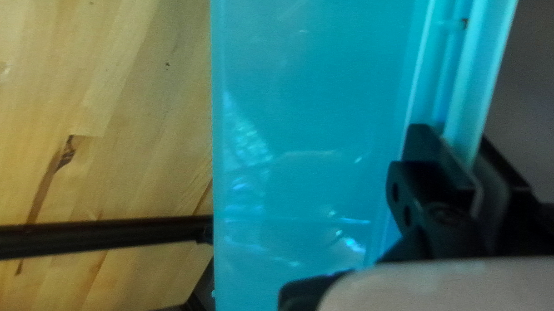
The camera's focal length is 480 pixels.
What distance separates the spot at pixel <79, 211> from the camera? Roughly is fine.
42 cm

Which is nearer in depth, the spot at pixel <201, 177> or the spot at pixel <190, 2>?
The spot at pixel <190, 2>

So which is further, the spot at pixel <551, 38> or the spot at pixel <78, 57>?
The spot at pixel <551, 38>

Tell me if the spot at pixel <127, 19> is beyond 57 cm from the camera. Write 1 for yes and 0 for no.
0

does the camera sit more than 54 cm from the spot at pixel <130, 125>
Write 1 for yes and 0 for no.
0

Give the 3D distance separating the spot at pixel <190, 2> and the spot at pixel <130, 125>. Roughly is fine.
11 cm

